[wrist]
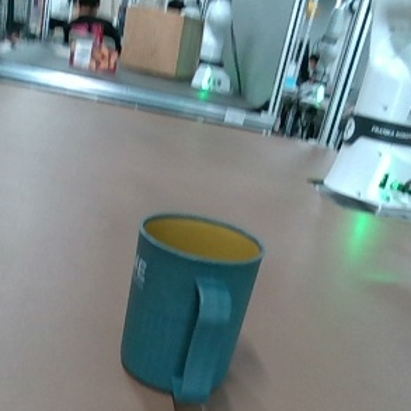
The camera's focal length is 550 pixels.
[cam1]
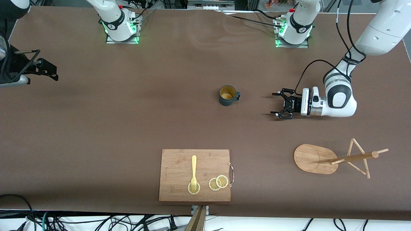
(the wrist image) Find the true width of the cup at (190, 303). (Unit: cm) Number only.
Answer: 7.2
